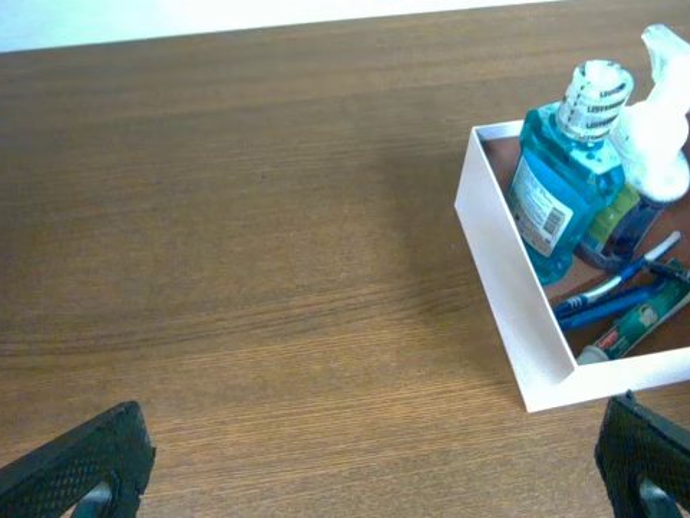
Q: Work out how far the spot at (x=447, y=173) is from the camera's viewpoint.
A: 0.440 metres
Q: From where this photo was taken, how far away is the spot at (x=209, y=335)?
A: 0.365 metres
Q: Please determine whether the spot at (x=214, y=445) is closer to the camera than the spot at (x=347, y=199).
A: yes
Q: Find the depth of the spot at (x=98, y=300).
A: 0.388 metres
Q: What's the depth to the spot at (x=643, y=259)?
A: 0.365 metres
